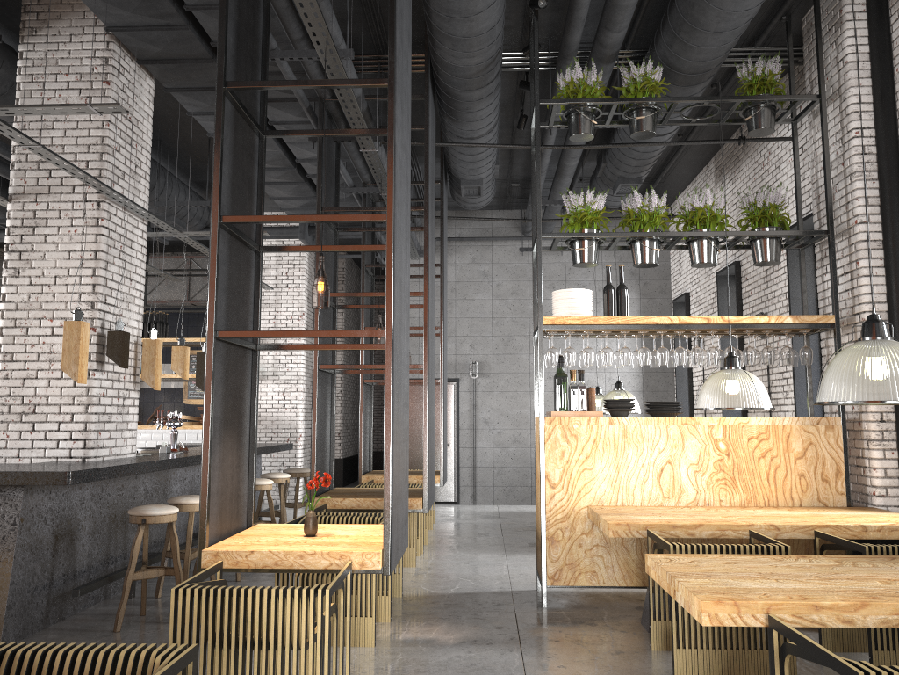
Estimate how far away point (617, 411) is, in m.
6.306
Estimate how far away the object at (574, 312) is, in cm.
645.5
